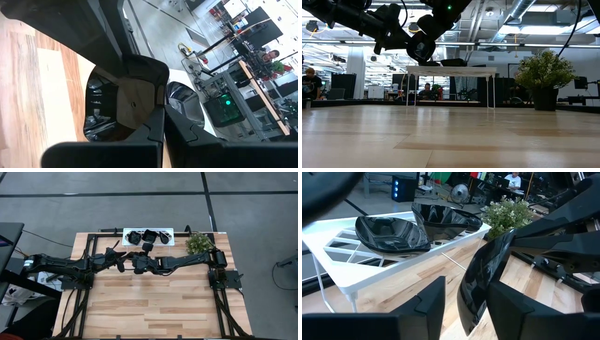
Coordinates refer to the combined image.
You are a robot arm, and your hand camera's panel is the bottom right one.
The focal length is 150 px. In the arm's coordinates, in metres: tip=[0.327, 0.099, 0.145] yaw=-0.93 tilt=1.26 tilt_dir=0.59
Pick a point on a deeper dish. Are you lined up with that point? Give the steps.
Deeper dish: pixel (443, 218)
Spot straight below the gripper: (463, 290)
Offset right in the image: about -0.021 m
Offset up in the image: about 0.234 m
Image right, in the arm's axes = (cos(yaw), sin(yaw)) = (cos(-0.93), sin(-0.93)) = (0.598, -0.802)
Image up, in the arm's axes = (-sin(yaw), cos(yaw)) = (0.802, 0.598)
Move = offset right * image right + offset up * image up = -0.021 * (0.598, -0.802) + 0.234 * (0.802, 0.598) = (0.175, 0.157) m
Target = tip + move = (0.327, 0.099) + (0.175, 0.157) = (0.502, 0.256) m
Length of the move = sqrt(0.175^2 + 0.157^2) = 0.235 m
Lined up (within 0.02 m)? 0.235 >= 0.02, so no
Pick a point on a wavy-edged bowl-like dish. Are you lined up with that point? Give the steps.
Wavy-edged bowl-like dish: pixel (390, 235)
Spot straight below the gripper: (463, 290)
Offset right in the image: about -0.095 m
Offset up in the image: about 0.120 m
Image right, in the arm's axes = (cos(yaw), sin(yaw)) = (cos(-0.93), sin(-0.93)) = (0.598, -0.802)
Image up, in the arm's axes = (-sin(yaw), cos(yaw)) = (0.802, 0.598)
Move = offset right * image right + offset up * image up = -0.095 * (0.598, -0.802) + 0.120 * (0.802, 0.598) = (0.039, 0.148) m
Target = tip + move = (0.327, 0.099) + (0.039, 0.148) = (0.366, 0.247) m
Length of the move = sqrt(0.039^2 + 0.148^2) = 0.153 m
Lined up (within 0.02 m)? 0.153 >= 0.02, so no
